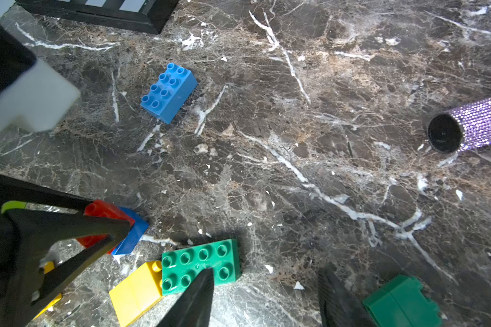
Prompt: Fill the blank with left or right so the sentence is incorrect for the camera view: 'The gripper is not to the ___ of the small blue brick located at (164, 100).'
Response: right

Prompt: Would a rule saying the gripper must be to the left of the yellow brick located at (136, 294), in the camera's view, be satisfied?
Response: no

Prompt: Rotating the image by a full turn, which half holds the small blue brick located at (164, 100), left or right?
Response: left

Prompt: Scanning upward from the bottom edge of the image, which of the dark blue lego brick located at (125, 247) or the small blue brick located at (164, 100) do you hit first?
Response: the dark blue lego brick

